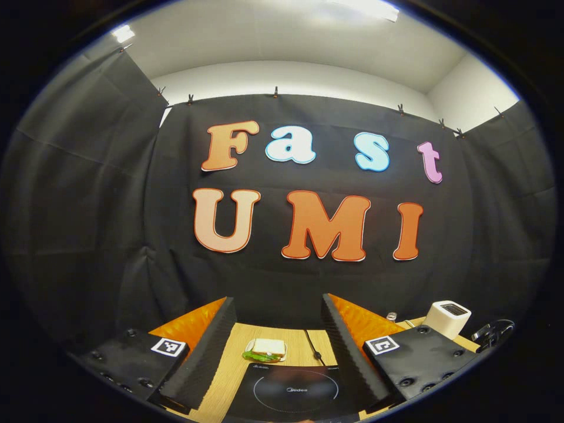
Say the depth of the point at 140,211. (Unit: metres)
Around 0.645 metres
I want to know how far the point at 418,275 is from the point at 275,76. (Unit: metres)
Around 1.564 metres
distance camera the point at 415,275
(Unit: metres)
Around 0.600 metres
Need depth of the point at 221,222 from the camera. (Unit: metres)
Around 0.701 metres
